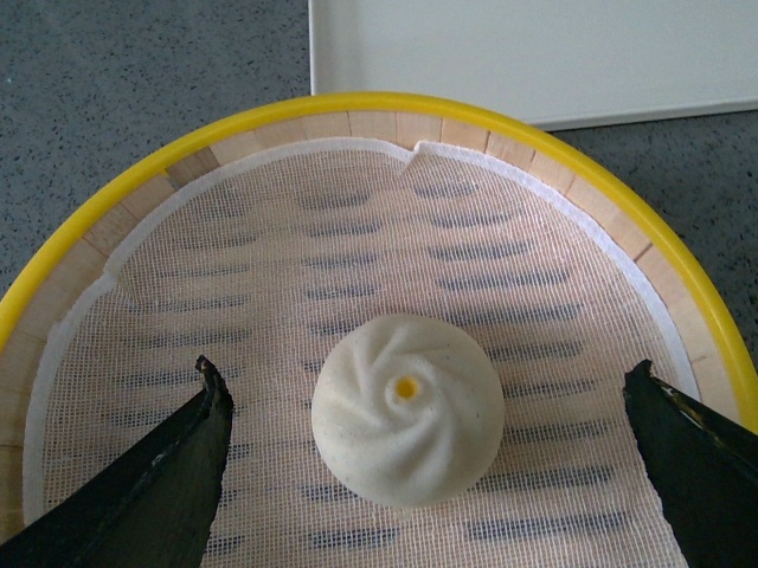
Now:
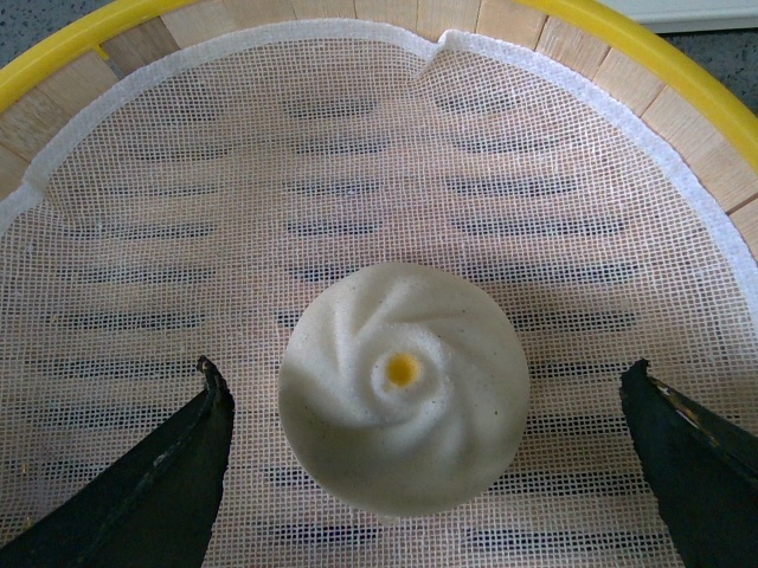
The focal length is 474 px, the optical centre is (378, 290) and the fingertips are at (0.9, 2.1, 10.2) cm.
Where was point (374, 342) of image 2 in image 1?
[385, 370]
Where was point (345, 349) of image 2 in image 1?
[364, 376]
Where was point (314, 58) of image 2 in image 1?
[320, 165]
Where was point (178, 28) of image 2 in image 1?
[220, 153]
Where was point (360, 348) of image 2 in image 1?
[375, 374]
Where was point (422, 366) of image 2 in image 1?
[421, 383]
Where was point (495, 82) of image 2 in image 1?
[459, 175]
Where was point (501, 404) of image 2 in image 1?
[481, 409]
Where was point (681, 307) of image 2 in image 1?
[614, 333]
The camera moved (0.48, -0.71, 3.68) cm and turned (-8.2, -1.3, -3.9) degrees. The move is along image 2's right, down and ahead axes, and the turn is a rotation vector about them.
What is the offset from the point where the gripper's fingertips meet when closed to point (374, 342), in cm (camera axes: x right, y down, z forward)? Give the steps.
Match in image 1: (385, 370)
Lens distortion: small
Corrected for the turn = (385, 370) rotated by (8.2, 1.3, 3.9) degrees = (393, 302)
Disparity in y = 302 - 342 = -40 px
Pixels from centre = 302 - 290 = 12 px
Depth = (focal length · move down - pixels from centre · move ahead) / disparity = (474 · (-0.71) - 12 · 3.68) / (-40) = (-336.54 - 44.16) / (-40) = -380.7 / (-40) = 9.5 cm
Right of the camera = (x - centre x) · depth / focal length = (374 - 378) · 9.5 / 474 = -0.1 cm
Down from the camera = (y - centre y) · depth / focal length = (342 - 290) · 9.5 / 474 = 1.0 cm
From the fingertips = (right, down, depth) - fingertips = (-0.1, 1.0, 9.5) - (0.9, 2.1, 10.2) = (-1.0, -1.1, -0.7) cm
Would closing now pinch that exact spot? maybe
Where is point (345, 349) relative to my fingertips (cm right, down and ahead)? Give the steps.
Match in image 1: (364, 376)
Lens distortion: small
Corrected for the turn = (364, 376) rotated by (8.2, 1.3, 3.9) degrees = (371, 307)
Disparity in y = 307 - 349 = -42 px
Pixels from centre = 307 - 290 = 17 px
Depth = (focal length · move down - pixels from centre · move ahead) / disparity = (474 · (-0.71) - 17 · 3.68) / (-42) = (-336.54 - 62.56) / (-42) = -399.1 / (-42) = 9.5 cm
Right of the camera = (x - centre x) · depth / focal length = (345 - 378) · 9.5 / 474 = -0.7 cm
Down from the camera = (y - centre y) · depth / focal length = (349 - 290) · 9.5 / 474 = 1.2 cm
From the fingertips = (right, down, depth) - fingertips = (-0.7, 1.2, 9.5) - (0.9, 2.1, 10.2) = (-1.6, -0.9, -0.7) cm
Would closing now pinch that exact spot? maybe
